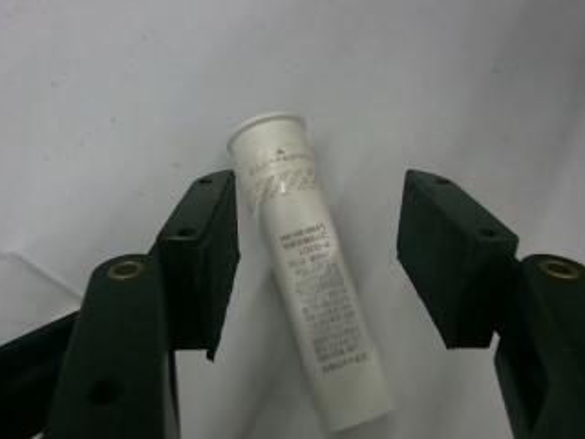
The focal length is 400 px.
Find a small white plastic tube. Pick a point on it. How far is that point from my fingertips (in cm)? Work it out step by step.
Where the fingertips would meet: pixel (310, 202), depth ≈ 10.8 cm
Small white plastic tube: pixel (308, 266), depth ≈ 11.1 cm
Ahead = object depth - fingertip depth = 11.1 - 10.8 = 0.3 cm
Right of the fingertips ≈ 0.0 cm
Down from the fingertips ≈ 1.8 cm
Straight-line distance = √(ahead² + right² + down²) = √(0.3² + 0.0² + 1.8²) = 1.8 cm
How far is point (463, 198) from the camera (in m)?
0.090
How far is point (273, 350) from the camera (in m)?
0.126
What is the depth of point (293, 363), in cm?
12.5
